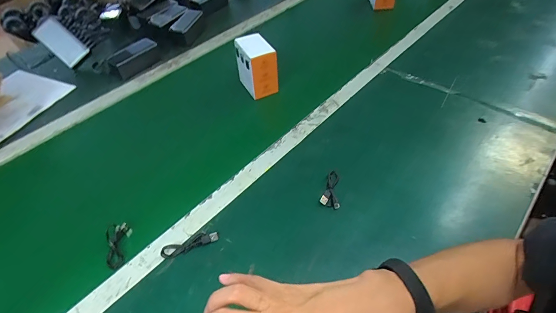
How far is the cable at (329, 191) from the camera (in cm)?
60.3
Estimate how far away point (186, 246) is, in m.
0.53
